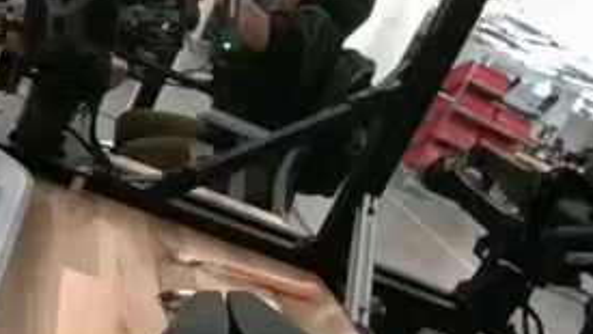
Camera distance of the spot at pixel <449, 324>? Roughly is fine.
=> approx. 91 centimetres
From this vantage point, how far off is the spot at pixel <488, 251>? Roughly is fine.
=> approx. 93 centimetres
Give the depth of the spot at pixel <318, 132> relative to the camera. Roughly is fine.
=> approx. 79 centimetres
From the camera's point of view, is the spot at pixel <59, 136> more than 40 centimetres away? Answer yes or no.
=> yes
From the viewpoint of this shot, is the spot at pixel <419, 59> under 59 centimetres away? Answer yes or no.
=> no
